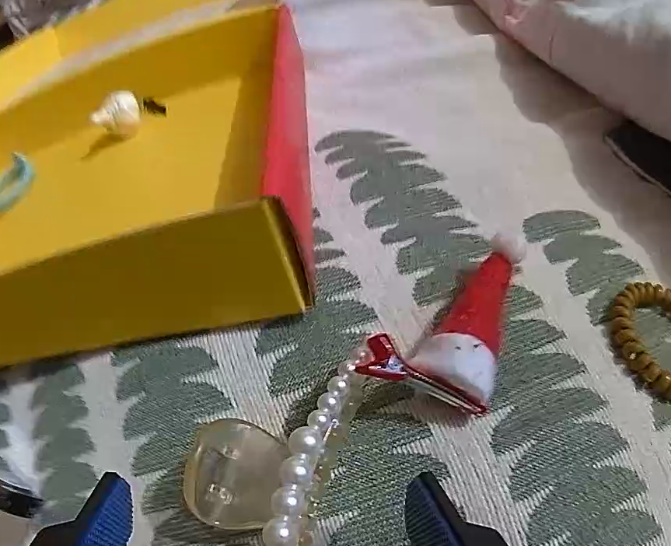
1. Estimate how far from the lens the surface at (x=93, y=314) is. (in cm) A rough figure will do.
Depth: 17 cm.
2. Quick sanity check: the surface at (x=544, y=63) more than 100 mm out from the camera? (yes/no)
yes
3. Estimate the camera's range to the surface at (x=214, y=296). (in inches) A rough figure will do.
Approximately 7 in.
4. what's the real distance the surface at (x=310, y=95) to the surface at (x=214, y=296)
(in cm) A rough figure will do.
I get 19 cm.
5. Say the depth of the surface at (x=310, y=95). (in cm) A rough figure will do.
31 cm.
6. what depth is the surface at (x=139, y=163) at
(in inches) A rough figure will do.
It's 12 in away.
